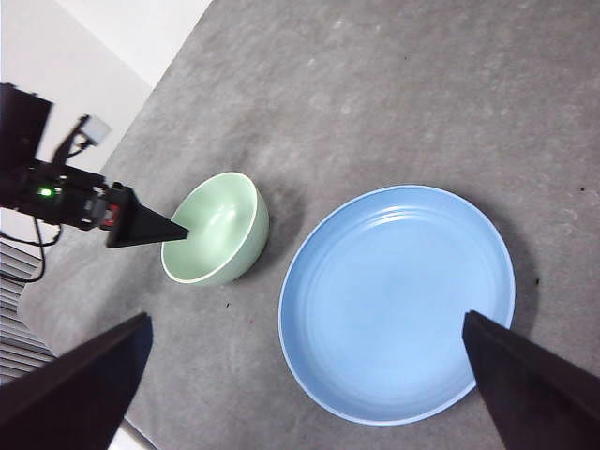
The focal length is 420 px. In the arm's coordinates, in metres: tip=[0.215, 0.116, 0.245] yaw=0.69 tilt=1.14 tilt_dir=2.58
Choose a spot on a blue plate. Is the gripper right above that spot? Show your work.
Blue plate: pixel (399, 305)
Going straight down, the gripper lands: below the image
Offset right in the image: about -0.047 m
Offset up in the image: about 0.111 m
Image right, in the arm's axes = (cos(yaw), sin(yaw)) = (cos(0.69), sin(0.69)) = (0.771, 0.637)
Image up, in the arm's axes = (-sin(yaw), cos(yaw)) = (-0.637, 0.771)
Move = offset right * image right + offset up * image up = -0.047 * (0.771, 0.637) + 0.111 * (-0.637, 0.771) = (-0.107, 0.056) m
Target = tip + move = (0.215, 0.116) + (-0.107, 0.056) = (0.108, 0.172) m
Length of the move = sqrt((-0.107)^2 + 0.056^2) = 0.121 m
Lined up (within 0.02 m)? 0.121 >= 0.02, so no
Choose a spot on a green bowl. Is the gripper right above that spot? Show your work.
Green bowl: pixel (217, 230)
Going straight down, the gripper lands: below the image
Offset right in the image: about -0.265 m
Offset up in the image: about 0.270 m
Image right, in the arm's axes = (cos(yaw), sin(yaw)) = (cos(0.69), sin(0.69)) = (0.771, 0.637)
Image up, in the arm's axes = (-sin(yaw), cos(yaw)) = (-0.637, 0.771)
Move = offset right * image right + offset up * image up = -0.265 * (0.771, 0.637) + 0.270 * (-0.637, 0.771) = (-0.376, 0.039) m
Target = tip + move = (0.215, 0.116) + (-0.376, 0.039) = (-0.161, 0.155) m
Length of the move = sqrt((-0.376)^2 + 0.039^2) = 0.378 m
Lined up (within 0.02 m)? 0.378 >= 0.02, so no
